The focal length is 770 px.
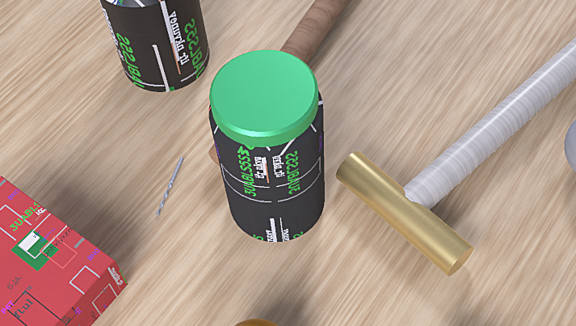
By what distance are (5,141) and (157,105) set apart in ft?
0.420

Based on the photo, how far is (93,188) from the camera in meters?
0.597

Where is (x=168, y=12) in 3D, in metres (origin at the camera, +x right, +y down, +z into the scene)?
(-0.088, -0.111, 0.565)

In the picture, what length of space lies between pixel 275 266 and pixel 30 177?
0.212 metres

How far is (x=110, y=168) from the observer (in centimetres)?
60.5

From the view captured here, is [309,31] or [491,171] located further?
[309,31]

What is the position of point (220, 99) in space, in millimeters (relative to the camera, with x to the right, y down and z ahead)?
(-41, -38, 461)

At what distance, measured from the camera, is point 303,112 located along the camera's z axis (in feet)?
1.484

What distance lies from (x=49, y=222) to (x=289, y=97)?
201 mm

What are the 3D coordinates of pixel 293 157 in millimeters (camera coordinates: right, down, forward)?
(3, -3, 469)

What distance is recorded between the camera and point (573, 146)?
0.552 m

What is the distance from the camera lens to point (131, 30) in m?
0.574

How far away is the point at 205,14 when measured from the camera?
68.8 cm

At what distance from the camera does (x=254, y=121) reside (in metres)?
0.451

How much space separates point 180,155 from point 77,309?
0.155m

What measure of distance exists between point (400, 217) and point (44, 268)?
0.815 feet

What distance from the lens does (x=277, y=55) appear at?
477mm

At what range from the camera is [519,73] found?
25.03 inches

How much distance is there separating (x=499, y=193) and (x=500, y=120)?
0.055 meters
